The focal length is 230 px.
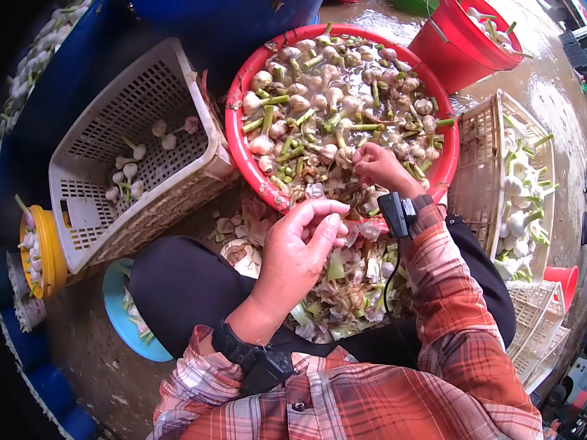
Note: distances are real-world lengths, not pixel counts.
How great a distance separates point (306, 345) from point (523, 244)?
59.1cm

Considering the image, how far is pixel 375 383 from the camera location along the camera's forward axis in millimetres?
182

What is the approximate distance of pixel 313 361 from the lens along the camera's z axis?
0.901ft

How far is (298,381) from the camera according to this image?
8.27 inches

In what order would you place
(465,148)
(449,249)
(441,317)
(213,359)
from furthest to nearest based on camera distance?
(465,148)
(449,249)
(441,317)
(213,359)

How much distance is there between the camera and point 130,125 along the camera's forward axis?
54.5cm

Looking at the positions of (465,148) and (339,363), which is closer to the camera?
(339,363)

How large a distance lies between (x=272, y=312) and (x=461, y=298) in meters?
0.234

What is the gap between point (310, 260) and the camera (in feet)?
0.709

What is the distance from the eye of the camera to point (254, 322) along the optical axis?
207mm

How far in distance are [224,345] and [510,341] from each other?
0.439 metres

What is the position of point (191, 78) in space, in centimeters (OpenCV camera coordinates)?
(-20.2, -26.6, 33.8)

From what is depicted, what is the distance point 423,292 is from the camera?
276 millimetres

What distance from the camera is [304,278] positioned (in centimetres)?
21.1

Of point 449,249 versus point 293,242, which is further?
point 449,249

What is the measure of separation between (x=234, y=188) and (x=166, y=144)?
0.909 feet

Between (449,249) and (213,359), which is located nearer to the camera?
(213,359)

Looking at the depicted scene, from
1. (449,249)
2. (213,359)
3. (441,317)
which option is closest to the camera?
(213,359)

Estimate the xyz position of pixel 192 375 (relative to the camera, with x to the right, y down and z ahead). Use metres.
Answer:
(-0.129, 0.186, 0.207)

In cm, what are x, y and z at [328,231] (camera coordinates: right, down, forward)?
(3.6, 1.2, 23.4)

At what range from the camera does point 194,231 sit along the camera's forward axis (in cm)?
64.8

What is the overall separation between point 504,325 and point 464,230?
0.845ft

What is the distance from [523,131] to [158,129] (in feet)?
3.727
